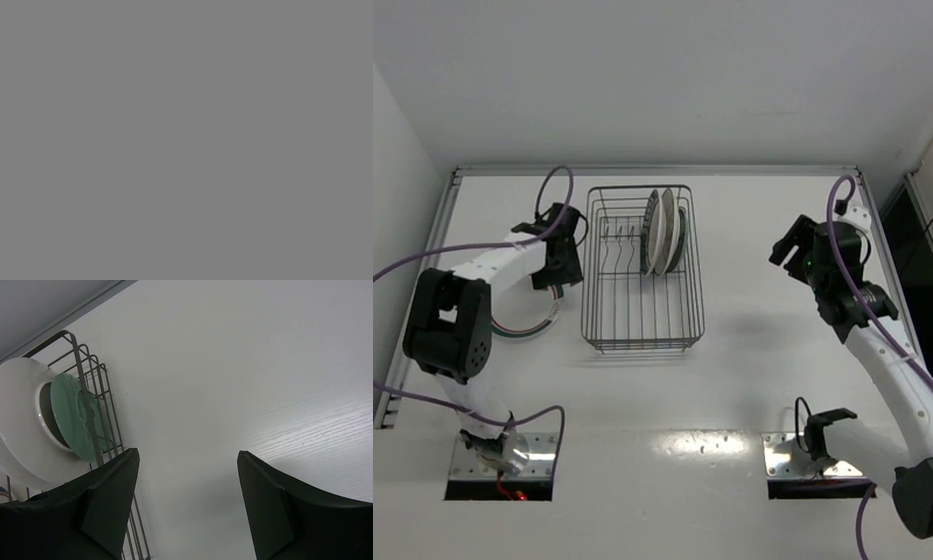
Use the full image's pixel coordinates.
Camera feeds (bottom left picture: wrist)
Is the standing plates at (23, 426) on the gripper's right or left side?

Left

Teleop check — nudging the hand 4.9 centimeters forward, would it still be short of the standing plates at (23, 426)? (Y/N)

Y

